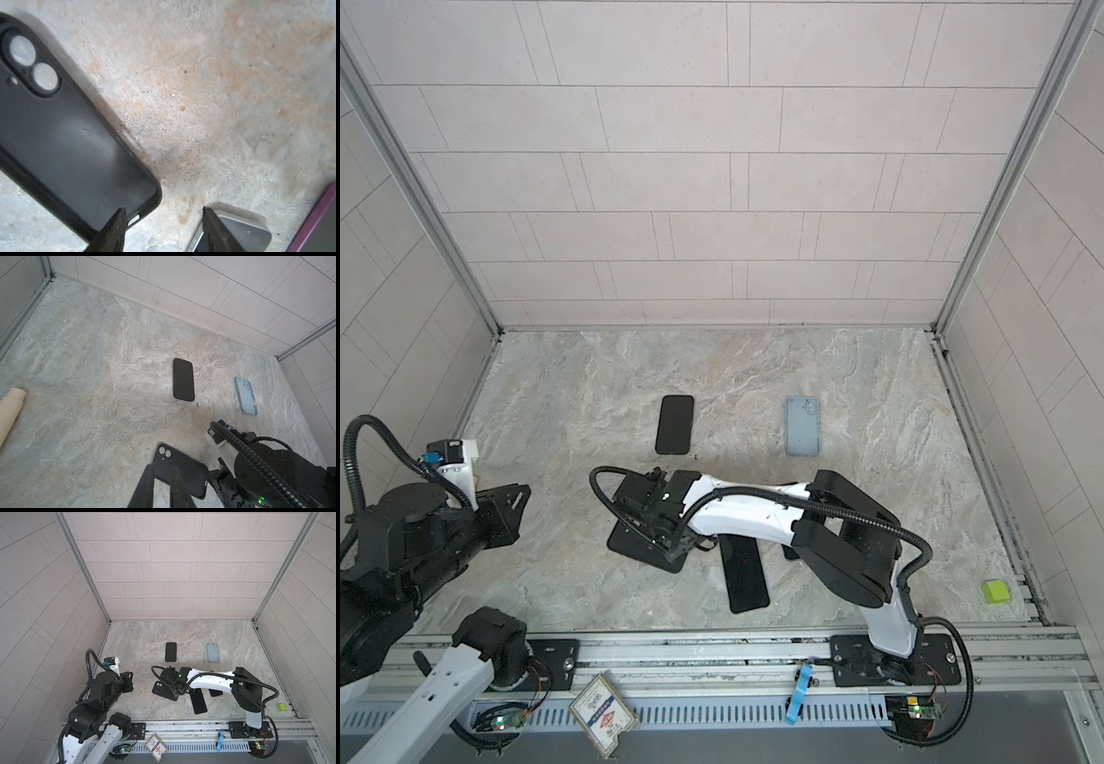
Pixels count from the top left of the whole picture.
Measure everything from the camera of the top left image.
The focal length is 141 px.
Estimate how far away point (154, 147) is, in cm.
11.4
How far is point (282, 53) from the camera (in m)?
0.109
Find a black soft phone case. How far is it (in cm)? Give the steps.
Location: (54, 130)
Endpoints: (5, 173), (91, 101)
Apparent size = √((91 - 5)² + (173 - 101)²) = 112 px
Actual size ≈ 8.0 cm
Depth = focal length · actual size / apparent size = 141 · 8.0 / 112 = 10.1 cm
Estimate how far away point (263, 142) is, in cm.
12.4
